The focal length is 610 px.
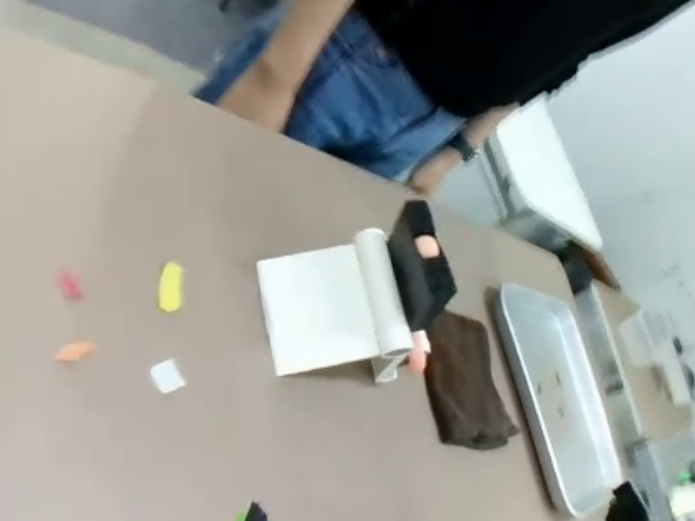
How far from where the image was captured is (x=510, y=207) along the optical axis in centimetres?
157.9

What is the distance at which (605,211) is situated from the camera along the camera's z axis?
409.7 cm

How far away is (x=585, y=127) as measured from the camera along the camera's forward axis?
3.395 metres

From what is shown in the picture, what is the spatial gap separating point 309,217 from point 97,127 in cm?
23.6

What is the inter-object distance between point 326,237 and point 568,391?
0.577 m

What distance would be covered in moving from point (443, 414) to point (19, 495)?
0.443 metres

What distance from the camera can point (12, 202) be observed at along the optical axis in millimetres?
357

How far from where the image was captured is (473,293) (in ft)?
2.704

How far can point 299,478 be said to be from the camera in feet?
1.469

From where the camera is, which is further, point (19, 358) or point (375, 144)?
point (375, 144)

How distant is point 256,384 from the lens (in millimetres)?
457

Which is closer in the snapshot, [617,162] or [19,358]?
[19,358]

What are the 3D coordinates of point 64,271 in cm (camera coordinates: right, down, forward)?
(-18.5, 0.4, 36.9)

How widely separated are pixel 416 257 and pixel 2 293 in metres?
0.299

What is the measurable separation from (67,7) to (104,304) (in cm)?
131.8

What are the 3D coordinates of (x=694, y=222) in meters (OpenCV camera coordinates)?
(2.290, -0.292, 3.585)

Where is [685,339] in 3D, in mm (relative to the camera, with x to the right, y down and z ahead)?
(2186, 482, 3489)

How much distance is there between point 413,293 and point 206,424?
18.9cm

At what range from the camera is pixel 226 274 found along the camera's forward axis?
485 millimetres

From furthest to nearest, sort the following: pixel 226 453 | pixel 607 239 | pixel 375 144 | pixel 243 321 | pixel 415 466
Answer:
1. pixel 607 239
2. pixel 375 144
3. pixel 415 466
4. pixel 243 321
5. pixel 226 453

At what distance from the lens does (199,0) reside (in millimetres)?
1807

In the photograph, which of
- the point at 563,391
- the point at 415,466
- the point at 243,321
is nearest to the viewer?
the point at 243,321

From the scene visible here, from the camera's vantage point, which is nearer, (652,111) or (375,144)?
(375,144)
